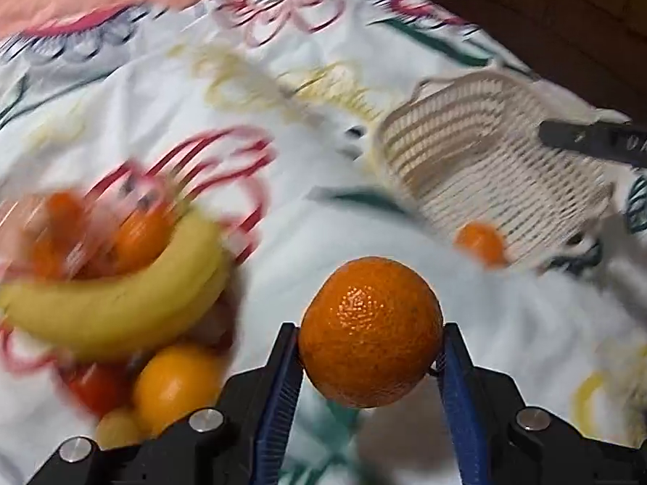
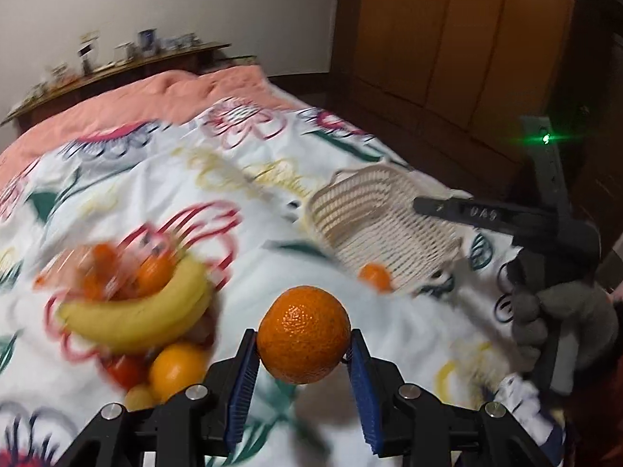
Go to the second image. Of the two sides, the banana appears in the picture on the left.
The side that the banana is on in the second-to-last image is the left.
